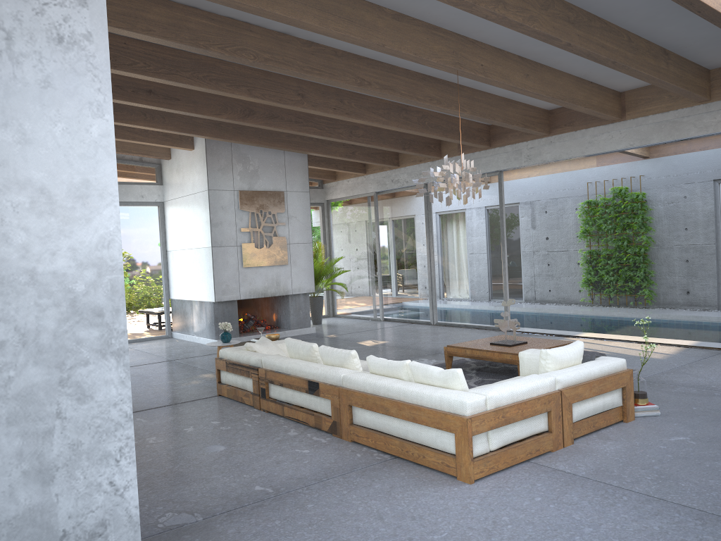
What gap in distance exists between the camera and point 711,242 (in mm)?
11916

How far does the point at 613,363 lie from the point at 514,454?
138 cm

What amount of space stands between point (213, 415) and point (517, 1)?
4.71m

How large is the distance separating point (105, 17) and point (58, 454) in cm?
121

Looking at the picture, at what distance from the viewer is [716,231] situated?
38.9ft

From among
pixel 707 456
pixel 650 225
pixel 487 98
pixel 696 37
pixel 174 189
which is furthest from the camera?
pixel 650 225

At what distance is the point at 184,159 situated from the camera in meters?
11.3

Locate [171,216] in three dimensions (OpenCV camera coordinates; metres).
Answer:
(-3.63, -1.03, 12.00)

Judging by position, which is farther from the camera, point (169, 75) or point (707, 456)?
point (169, 75)

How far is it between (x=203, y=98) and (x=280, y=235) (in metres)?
3.37

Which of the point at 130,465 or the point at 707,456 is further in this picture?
the point at 707,456

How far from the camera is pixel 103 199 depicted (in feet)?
5.72

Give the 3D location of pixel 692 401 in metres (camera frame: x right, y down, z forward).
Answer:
(2.97, 1.17, 5.59)

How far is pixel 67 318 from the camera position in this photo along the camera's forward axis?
168 centimetres

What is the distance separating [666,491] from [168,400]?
16.3ft

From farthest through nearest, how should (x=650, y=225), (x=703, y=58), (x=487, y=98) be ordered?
(x=650, y=225) > (x=487, y=98) > (x=703, y=58)

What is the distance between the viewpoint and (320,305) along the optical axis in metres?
13.2

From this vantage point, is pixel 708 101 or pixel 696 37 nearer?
pixel 696 37

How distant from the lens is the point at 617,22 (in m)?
6.37

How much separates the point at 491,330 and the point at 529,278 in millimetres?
4813

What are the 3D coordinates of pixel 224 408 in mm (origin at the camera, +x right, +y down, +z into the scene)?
(-1362, 1383, 6273)

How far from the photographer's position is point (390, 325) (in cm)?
1248

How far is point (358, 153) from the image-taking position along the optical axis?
11786 millimetres
